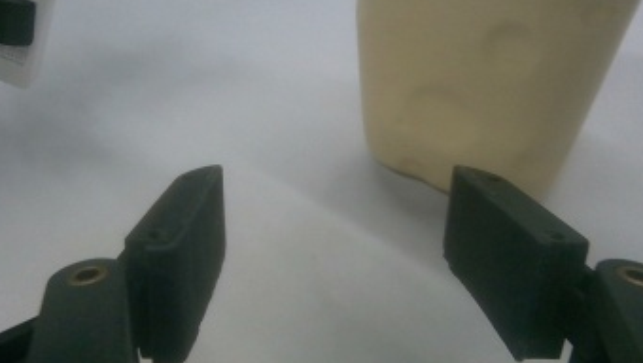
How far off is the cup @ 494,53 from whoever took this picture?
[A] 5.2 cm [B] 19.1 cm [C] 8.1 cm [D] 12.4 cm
D
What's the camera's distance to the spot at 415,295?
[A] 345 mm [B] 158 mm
B
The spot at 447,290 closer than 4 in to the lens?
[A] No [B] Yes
A
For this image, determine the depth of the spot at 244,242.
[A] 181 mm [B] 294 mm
A
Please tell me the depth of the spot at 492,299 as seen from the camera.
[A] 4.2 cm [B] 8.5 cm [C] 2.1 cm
B
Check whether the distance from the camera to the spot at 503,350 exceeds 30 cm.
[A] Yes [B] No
B
